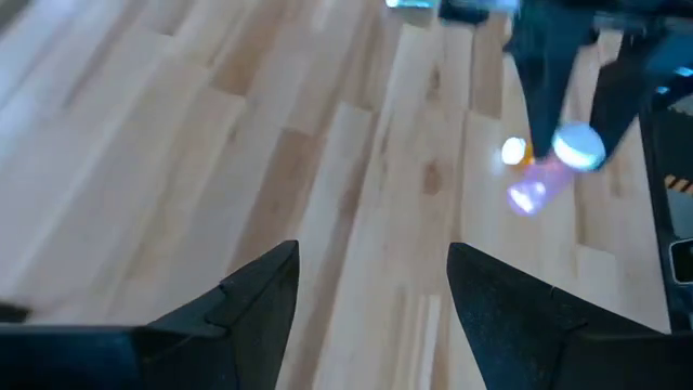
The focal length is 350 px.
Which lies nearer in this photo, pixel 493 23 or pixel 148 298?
pixel 148 298

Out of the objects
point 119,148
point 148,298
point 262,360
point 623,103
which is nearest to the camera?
point 262,360

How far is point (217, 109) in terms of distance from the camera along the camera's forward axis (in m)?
0.332

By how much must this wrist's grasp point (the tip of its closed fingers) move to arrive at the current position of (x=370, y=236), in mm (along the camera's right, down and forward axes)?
(10, 15, 203)

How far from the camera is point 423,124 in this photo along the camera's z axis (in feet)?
1.218

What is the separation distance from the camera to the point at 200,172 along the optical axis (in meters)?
0.306

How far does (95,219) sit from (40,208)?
0.136ft

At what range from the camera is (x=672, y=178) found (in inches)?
61.45

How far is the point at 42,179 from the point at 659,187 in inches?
24.30

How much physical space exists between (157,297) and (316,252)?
126 millimetres

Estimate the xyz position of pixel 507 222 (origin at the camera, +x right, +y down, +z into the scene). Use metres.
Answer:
(0.156, 0.024, 0.344)

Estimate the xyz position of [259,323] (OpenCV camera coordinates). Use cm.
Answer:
(-1.8, 2.5, 7.0)

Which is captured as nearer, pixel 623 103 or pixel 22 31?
pixel 623 103

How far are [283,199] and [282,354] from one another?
230mm

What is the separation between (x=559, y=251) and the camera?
1.121 ft

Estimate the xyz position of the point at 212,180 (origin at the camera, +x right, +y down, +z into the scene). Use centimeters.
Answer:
(-11.9, -1.5, 30.5)

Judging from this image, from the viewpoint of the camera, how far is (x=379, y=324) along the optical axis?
11.26 inches

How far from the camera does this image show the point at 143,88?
1.070ft

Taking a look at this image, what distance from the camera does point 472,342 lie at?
9.0 centimetres

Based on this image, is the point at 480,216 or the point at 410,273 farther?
the point at 480,216

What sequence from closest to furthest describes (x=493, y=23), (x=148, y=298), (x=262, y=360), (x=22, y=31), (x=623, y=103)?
(x=262, y=360)
(x=623, y=103)
(x=148, y=298)
(x=22, y=31)
(x=493, y=23)

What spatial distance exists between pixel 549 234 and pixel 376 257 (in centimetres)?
18.1

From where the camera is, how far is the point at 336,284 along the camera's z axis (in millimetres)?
291

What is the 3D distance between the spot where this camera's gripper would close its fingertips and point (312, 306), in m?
0.189

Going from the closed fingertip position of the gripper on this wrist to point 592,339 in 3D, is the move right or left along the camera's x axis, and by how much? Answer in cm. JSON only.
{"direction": "right", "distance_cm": 2.8}

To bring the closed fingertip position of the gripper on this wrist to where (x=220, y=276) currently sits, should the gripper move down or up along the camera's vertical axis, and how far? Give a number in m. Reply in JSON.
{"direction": "down", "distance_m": 0.043}

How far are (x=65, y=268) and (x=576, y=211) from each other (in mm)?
464
